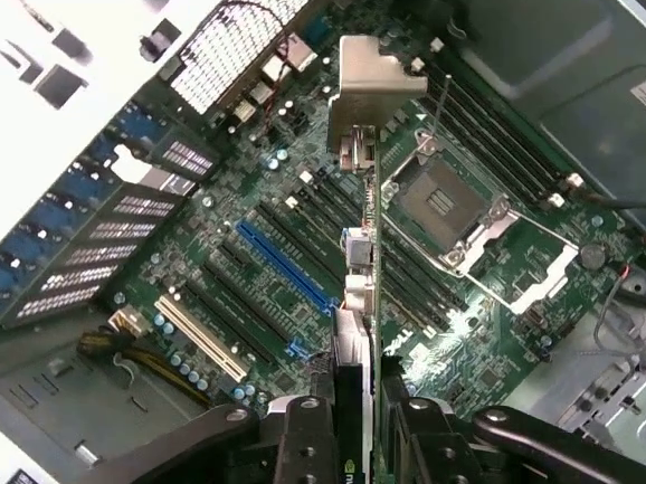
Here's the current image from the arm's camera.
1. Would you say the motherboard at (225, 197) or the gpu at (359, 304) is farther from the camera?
the motherboard
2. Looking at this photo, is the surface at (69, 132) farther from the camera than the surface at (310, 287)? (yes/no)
no
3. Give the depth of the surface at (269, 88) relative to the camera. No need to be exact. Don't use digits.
thirty-two centimetres
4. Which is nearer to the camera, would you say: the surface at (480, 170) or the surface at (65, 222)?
the surface at (65, 222)
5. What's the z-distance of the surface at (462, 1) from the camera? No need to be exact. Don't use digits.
twenty-nine centimetres
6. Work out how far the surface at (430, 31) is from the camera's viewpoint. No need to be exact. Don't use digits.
thirty-three centimetres
